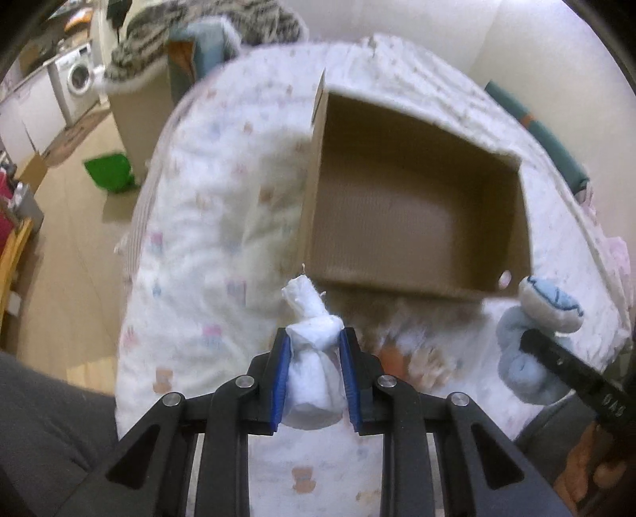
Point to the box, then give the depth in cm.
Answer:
(417, 207), 30.4 cm

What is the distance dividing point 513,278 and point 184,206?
0.426m

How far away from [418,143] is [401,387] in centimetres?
27.7

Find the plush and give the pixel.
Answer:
(520, 376)

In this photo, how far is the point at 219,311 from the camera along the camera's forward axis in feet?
0.727

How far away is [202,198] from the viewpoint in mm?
266

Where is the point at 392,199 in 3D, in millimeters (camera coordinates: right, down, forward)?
(101, -92, 299)

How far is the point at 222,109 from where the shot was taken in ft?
1.044

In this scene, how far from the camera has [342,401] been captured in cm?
9.7

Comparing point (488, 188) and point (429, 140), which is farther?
point (488, 188)

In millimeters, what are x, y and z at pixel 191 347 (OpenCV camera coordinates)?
(-116, 72, 201)

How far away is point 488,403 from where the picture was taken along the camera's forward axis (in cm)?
20.5

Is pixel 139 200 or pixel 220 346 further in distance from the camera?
pixel 139 200

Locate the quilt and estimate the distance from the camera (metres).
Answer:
[207, 239], 0.255 metres

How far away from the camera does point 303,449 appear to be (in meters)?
0.172

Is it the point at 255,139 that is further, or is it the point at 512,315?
the point at 255,139

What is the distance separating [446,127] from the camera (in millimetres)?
210

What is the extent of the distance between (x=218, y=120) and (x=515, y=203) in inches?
17.90

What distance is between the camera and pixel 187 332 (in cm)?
20.5

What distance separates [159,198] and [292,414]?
0.974ft
